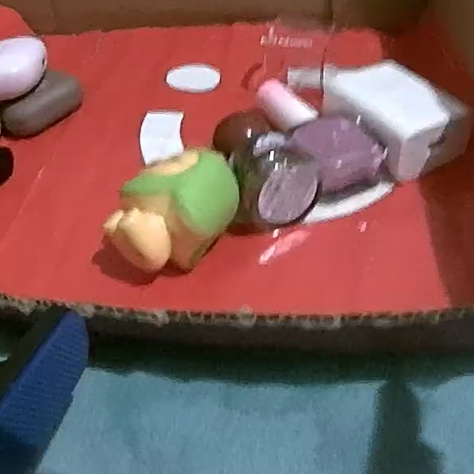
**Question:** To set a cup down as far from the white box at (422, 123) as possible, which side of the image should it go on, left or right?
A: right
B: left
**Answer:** B: left

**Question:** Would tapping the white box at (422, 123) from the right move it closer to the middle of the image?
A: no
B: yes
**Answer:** B: yes

